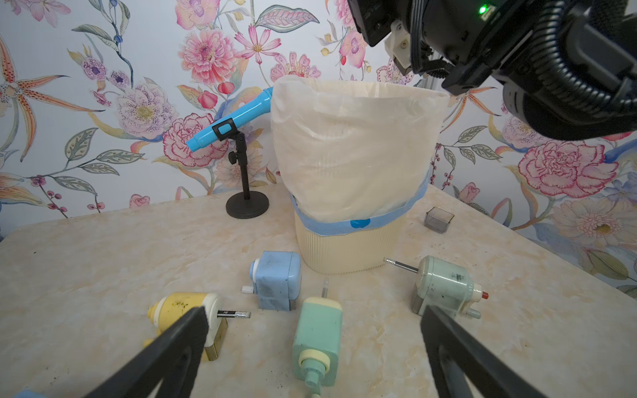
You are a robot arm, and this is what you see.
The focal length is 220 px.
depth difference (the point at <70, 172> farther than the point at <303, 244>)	76 mm
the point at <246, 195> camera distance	594 mm
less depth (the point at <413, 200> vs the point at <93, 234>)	The point at <413, 200>
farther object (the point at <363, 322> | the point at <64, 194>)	The point at <64, 194>
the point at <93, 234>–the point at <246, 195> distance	334 mm
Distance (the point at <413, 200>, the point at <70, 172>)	734 mm
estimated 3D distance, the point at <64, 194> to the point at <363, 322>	707 mm
